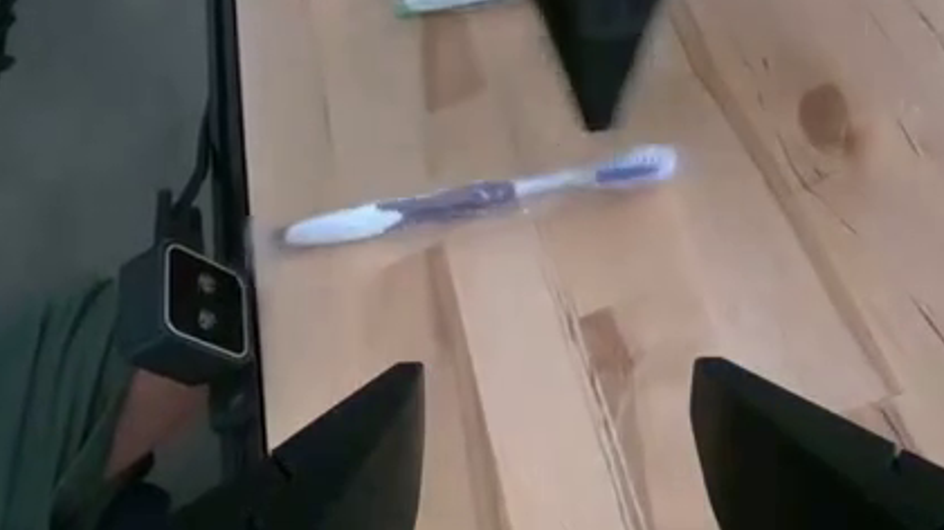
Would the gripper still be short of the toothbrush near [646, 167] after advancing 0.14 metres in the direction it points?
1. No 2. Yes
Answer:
2.
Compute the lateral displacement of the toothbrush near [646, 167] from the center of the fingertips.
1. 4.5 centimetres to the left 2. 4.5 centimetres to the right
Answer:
2.
